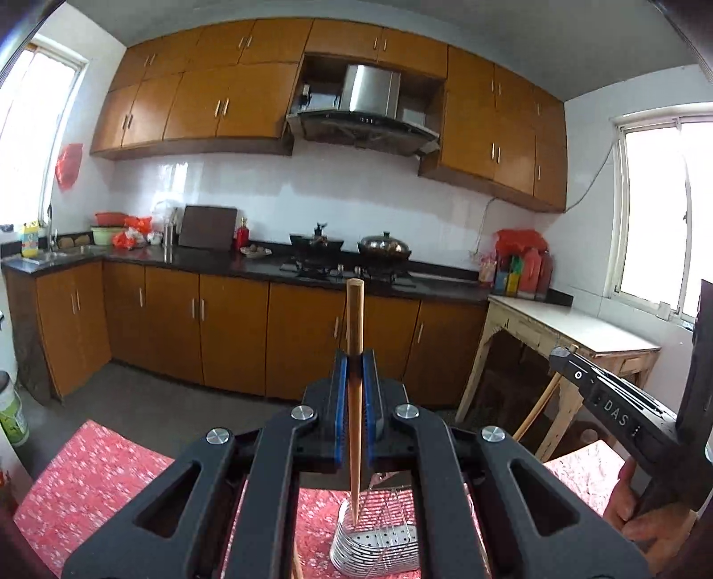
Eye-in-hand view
- How far does pixel (161, 120) lie from the point of view of this shot, in feet? Digits only.
= 3.8
- Pixel (580, 189) — depth, in feet? Digits only.
= 4.6
- Measured from the camera, is pixel (139, 203) farther than pixel (423, 420)?
= Yes.
- Length of the straight line joining pixel (139, 203) and pixel (228, 106), in feet? Digits only.
= 3.6
- Camera distance of pixel (305, 81), in feet? Digits only.
= 4.7
- Quick check: how far is pixel (161, 120) from pixel (580, 189), in feet? Digits only.
= 9.5
- How far back from the lens is pixel (228, 106), in feet? Digits only.
= 4.0
